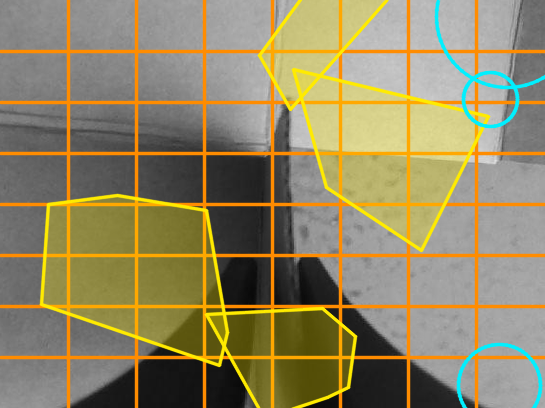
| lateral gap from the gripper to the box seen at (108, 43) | Left by 5.4 centimetres. |
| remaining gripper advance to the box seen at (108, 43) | 5.6 centimetres. |
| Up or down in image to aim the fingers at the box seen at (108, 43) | Up. |
